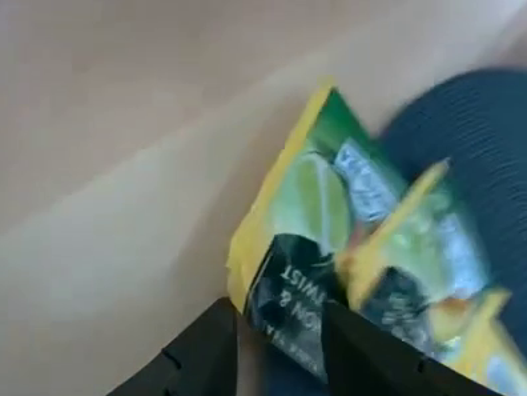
- If the end effector wanted to touch the green-and-yellow lime packet at <308, 230>, how should it shift along each of its own axes? Measure in m. Format: JSON Use signs: + is right and up and forward.
- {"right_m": 0.006, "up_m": 0.019, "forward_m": 0.014}
